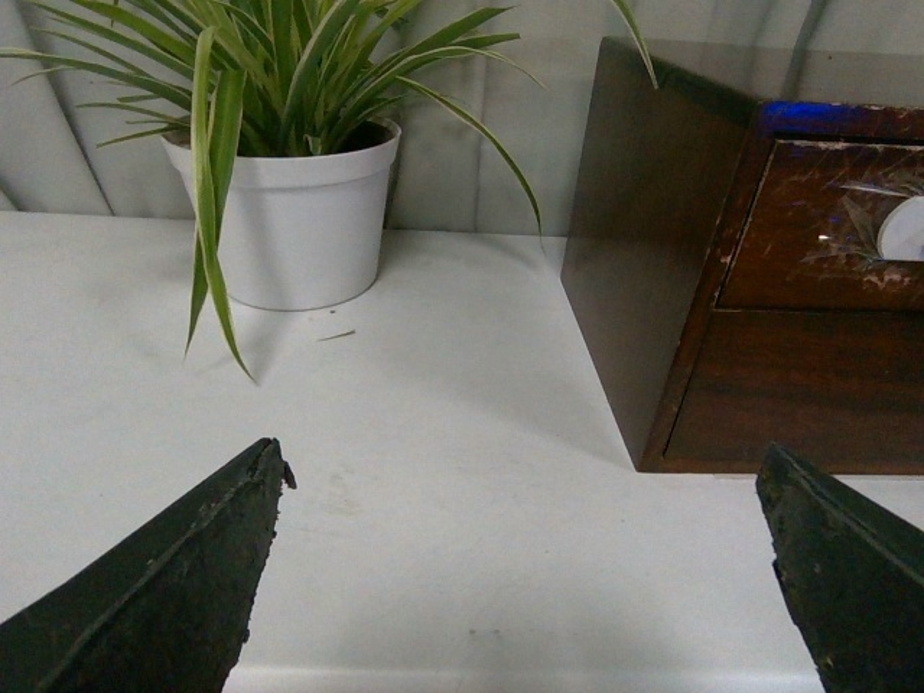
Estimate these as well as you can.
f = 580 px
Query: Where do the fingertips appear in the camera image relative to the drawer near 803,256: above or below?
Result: below
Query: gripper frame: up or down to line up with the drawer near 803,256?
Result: down
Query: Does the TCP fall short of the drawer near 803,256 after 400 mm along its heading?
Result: no
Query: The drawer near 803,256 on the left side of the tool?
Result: no
